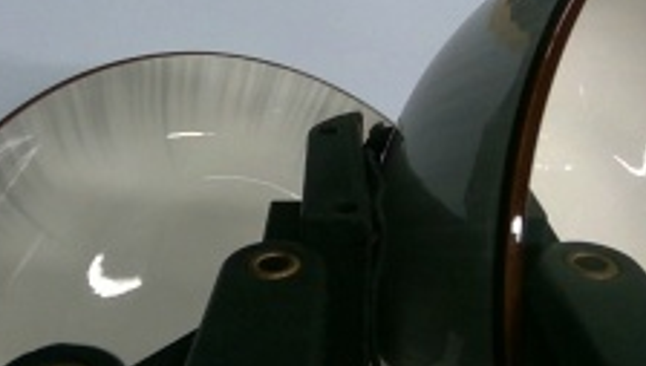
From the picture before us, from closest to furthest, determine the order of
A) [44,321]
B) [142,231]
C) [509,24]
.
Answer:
[509,24]
[44,321]
[142,231]

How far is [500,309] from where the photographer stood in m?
0.07

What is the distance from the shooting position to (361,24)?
0.29 meters

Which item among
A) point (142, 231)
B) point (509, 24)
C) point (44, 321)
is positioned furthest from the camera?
point (142, 231)

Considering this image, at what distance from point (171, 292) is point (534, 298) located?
0.14 metres

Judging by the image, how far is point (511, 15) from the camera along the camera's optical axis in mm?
88

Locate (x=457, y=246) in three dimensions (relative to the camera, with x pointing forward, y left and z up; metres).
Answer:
(0.078, -0.017, -0.008)

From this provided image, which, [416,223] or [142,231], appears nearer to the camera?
[416,223]

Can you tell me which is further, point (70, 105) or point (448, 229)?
point (70, 105)

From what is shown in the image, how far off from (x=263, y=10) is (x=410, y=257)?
202 millimetres

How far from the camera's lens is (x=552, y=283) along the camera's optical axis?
0.07 meters

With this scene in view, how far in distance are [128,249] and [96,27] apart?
0.09 meters

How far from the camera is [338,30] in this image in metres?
0.28

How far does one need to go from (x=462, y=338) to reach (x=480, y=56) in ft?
0.13

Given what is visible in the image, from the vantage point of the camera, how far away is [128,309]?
0.586 feet

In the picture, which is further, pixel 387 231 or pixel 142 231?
pixel 142 231

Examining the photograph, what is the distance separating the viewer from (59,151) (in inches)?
6.77

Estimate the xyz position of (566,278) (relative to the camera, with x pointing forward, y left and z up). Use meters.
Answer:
(0.070, -0.027, -0.011)

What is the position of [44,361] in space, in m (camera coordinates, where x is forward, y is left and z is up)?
(0.063, 0.027, -0.017)

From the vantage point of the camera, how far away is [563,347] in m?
0.06

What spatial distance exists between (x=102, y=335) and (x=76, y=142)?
0.175ft

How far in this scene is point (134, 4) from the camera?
23.3 centimetres

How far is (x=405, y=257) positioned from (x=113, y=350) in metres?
0.11
